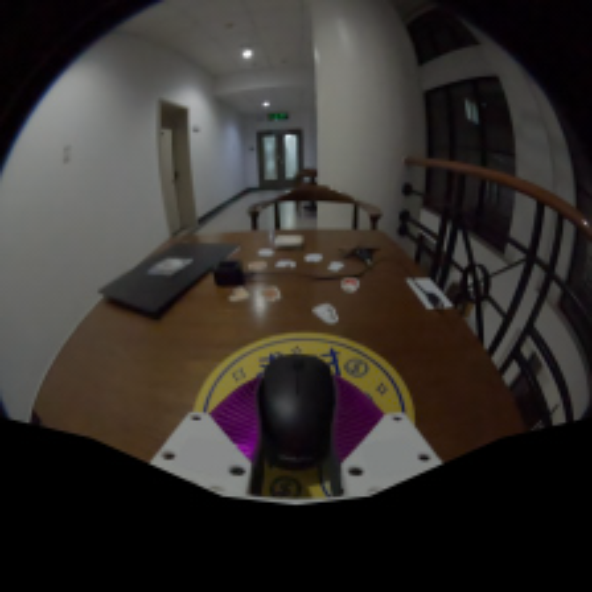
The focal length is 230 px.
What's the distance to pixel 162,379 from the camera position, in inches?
Roughly 9.1 inches.

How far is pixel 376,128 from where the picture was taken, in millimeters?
Roughly 1128 millimeters.

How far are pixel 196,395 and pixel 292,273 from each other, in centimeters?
Roughly 29.2 centimeters.

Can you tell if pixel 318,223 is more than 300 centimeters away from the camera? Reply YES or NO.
NO.

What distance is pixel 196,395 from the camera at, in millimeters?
Roughly 219 millimeters.

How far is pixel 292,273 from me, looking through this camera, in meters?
Roughly 0.448 meters.

